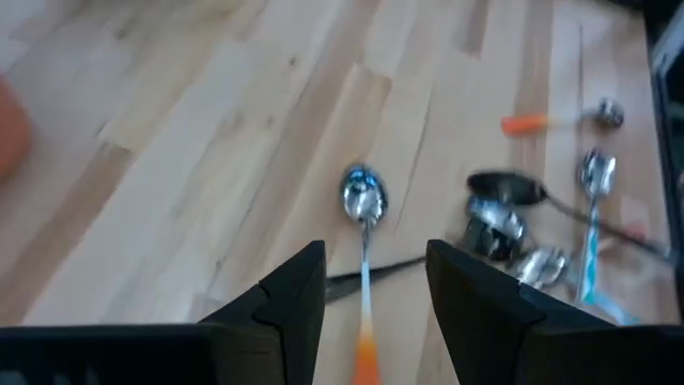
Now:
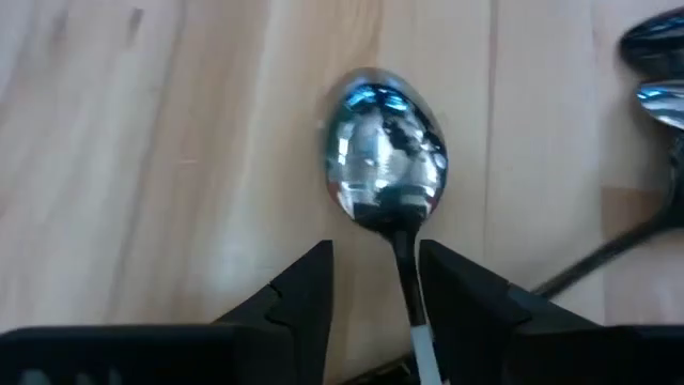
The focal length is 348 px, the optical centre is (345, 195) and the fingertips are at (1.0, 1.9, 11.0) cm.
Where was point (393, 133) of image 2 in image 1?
[366, 192]
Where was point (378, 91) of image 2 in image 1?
[364, 174]
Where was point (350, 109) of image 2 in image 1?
[351, 178]
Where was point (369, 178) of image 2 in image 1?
[355, 205]
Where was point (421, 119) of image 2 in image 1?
[380, 189]
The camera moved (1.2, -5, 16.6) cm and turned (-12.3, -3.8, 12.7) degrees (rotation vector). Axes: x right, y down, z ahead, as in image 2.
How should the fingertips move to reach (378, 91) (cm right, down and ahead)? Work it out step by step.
Match in image 1: (364, 174)
Lens distortion: small
Corrected for the turn = (364, 174) rotated by (12.3, 3.8, -12.7) degrees = (375, 91)
Shift in x = 375 - 378 = -3 px, too small to triangulate
Estimated depth ≈ 11.2 cm
Right of the camera = (x - centre x) · depth / focal length = (378 - 345) · 11.2 / 348 = 1.1 cm
Down from the camera = (y - centre y) · depth / focal length = (91 - 195) · 11.2 / 348 = -3.3 cm
From the fingertips = (right, down, depth) - fingertips = (1.1, -3.3, 11.2) - (1.0, 1.9, 11.0) = (0.1, -5.2, 0.2) cm
Between the fingers? no
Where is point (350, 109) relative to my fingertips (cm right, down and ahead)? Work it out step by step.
Match in image 1: (351, 178)
Lens distortion: small
Corrected for the turn = (351, 178) rotated by (12.3, 3.8, -12.7) degrees = (362, 98)
Shift in x = 362 - 350 = 12 px
Pixels from centre = 362 - 345 = 17 px
Depth = (focal length · move right - pixels from centre · move ahead) / shift = (348 · 1.2 - 17 · 16.6) / 12 = (417.6 - 282.2) / 12 = 135.4 / 12 = 11.3 cm
Right of the camera = (x - centre x) · depth / focal length = (350 - 345) · 11.3 / 348 = 0.2 cm
Down from the camera = (y - centre y) · depth / focal length = (109 - 195) · 11.3 / 348 = -2.8 cm
From the fingertips = (right, down, depth) - fingertips = (0.2, -2.8, 11.3) - (1.0, 1.9, 11.0) = (-0.8, -4.7, 0.3) cm
Between the fingers? no
